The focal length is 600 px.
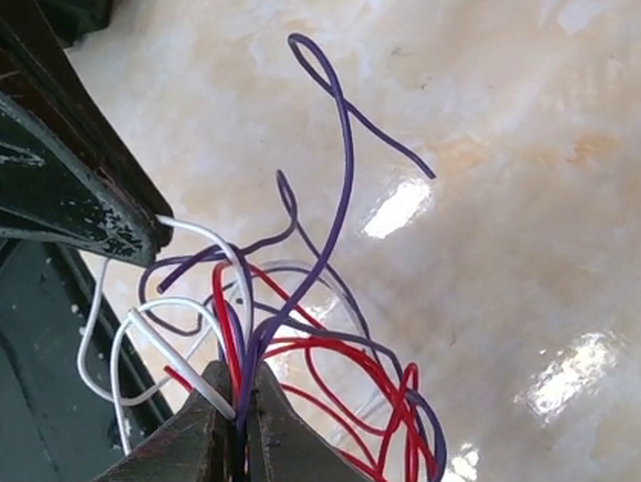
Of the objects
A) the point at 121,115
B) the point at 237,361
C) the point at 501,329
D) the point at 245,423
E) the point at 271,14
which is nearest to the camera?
the point at 245,423

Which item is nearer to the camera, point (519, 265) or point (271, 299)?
point (519, 265)

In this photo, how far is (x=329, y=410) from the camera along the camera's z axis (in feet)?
0.817

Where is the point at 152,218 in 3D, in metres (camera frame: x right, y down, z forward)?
(-0.043, -0.006, 0.151)

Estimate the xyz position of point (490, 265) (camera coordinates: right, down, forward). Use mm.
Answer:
(64, 10, 234)

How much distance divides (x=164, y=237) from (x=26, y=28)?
0.059 meters

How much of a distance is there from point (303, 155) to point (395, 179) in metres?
0.050

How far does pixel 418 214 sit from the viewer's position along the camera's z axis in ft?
0.832

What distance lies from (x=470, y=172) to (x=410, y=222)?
0.030 meters

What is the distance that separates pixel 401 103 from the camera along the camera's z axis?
27.1 cm

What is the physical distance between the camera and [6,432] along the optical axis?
1.101ft

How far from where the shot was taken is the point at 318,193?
0.280 m

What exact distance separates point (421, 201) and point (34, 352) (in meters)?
0.247

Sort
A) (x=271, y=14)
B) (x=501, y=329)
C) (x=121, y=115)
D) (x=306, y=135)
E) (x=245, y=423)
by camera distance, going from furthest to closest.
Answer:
1. (x=121, y=115)
2. (x=271, y=14)
3. (x=306, y=135)
4. (x=501, y=329)
5. (x=245, y=423)

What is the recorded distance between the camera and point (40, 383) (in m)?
0.334

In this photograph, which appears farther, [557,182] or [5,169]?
[557,182]

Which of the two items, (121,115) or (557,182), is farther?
(121,115)

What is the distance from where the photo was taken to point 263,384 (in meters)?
0.122

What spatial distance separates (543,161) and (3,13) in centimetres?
18.6

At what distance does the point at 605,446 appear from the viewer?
0.200 metres

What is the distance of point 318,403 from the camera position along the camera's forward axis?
0.827 feet

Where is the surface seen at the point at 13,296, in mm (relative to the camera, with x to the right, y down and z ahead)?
(-199, 35, 369)

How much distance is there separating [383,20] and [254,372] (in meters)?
0.209
